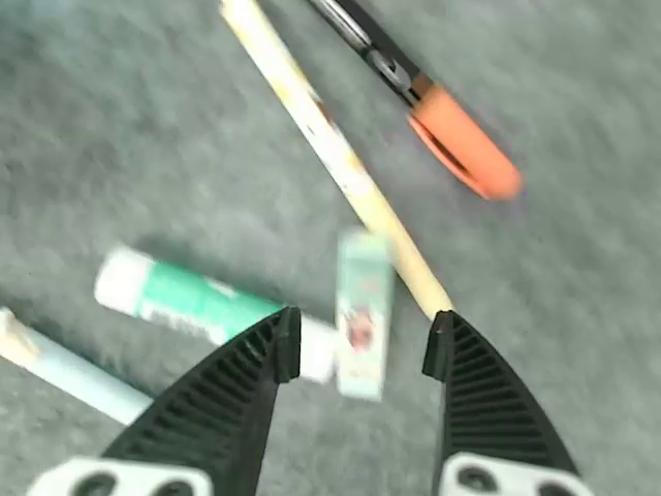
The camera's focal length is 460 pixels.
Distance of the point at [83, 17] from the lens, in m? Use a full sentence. The point at [83, 17] is at a depth of 0.143 m.
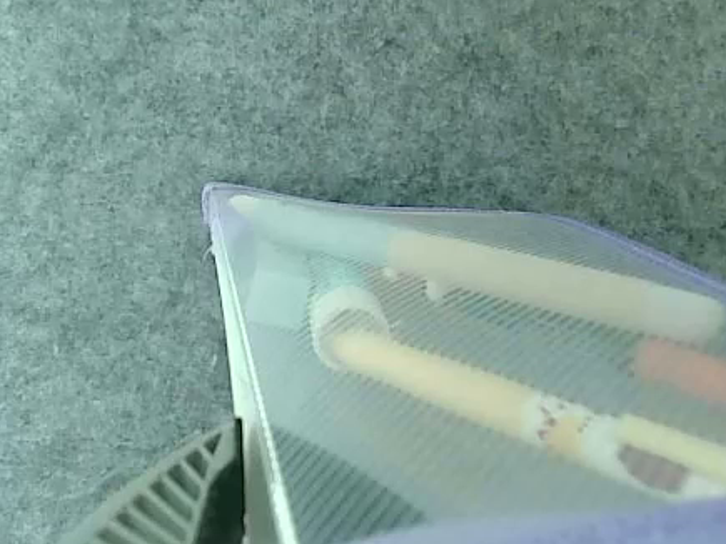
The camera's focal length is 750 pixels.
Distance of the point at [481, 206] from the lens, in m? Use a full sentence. The point at [481, 206] is at a depth of 0.289 m.
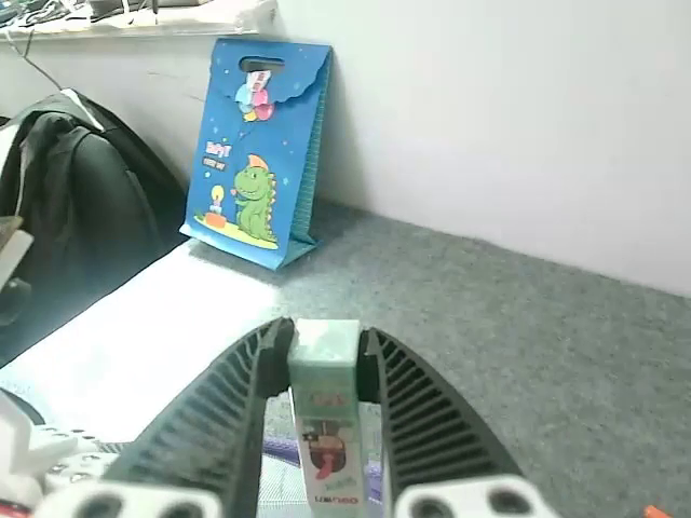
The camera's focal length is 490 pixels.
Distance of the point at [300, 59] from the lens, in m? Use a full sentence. The point at [300, 59] is at a depth of 0.528 m.
